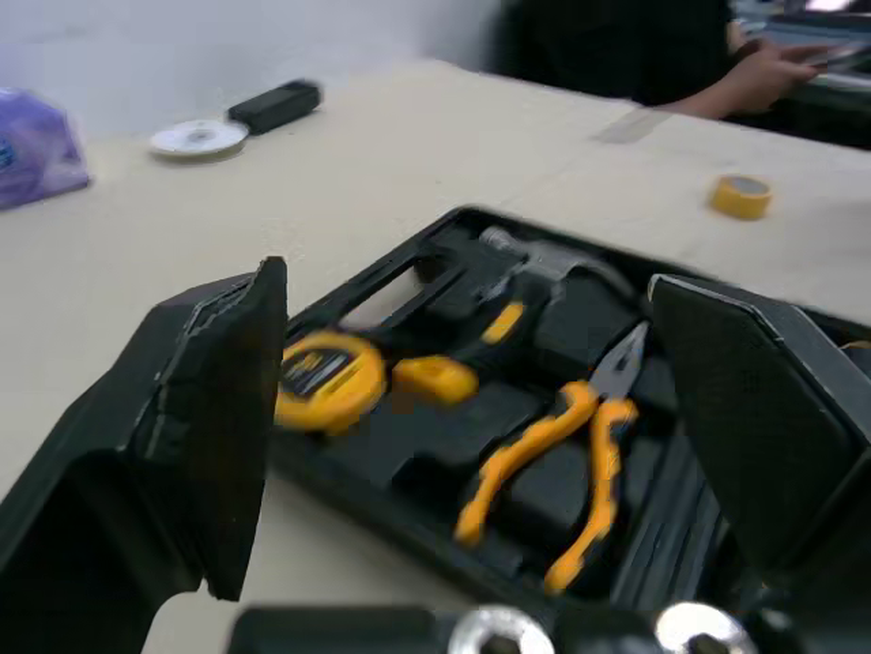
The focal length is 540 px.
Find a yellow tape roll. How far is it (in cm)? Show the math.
Position in the image: (739, 196)
Edge pixels: (716, 187), (767, 206)
Apparent span = √((767 − 716)² + (206 − 187)²) = 54 px
True span ≈ 4.6 cm
Depth = focal length × true span / apparent span = 540 × 4.6 / 54 = 46.0 cm
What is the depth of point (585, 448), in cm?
22.1
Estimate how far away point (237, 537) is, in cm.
7.1
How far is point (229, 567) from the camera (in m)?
0.068
